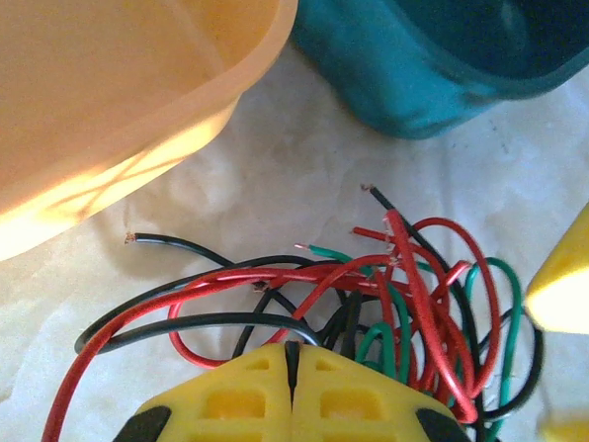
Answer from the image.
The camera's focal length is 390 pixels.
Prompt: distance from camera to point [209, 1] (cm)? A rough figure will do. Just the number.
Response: 16

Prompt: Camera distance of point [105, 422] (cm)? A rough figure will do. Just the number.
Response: 13

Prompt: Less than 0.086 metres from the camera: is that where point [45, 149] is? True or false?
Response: False.

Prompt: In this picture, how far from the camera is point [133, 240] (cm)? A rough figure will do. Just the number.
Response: 15

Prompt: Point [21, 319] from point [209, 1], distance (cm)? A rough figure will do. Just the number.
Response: 14

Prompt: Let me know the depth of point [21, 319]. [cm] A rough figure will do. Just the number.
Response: 13

